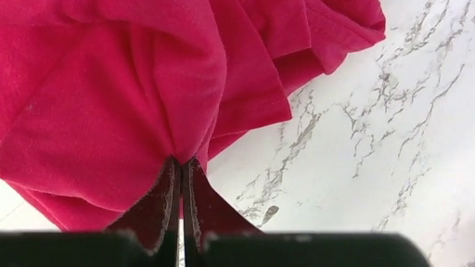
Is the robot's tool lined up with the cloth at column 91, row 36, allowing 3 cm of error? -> no
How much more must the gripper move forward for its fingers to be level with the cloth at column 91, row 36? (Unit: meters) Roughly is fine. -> ~0.04 m
